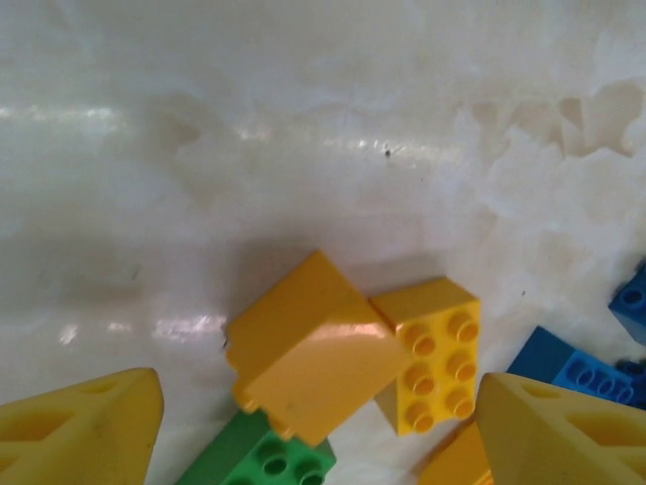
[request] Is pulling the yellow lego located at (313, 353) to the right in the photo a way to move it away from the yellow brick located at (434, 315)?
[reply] no
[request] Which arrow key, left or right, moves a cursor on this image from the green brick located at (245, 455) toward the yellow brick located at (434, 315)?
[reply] right
